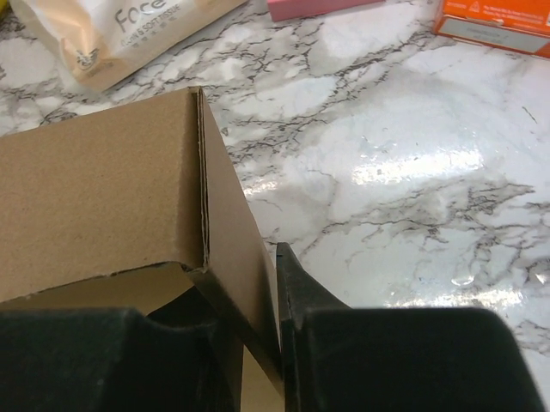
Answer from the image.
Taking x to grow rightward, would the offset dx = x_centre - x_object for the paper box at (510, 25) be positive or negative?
negative
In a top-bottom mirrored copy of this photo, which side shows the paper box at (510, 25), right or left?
right
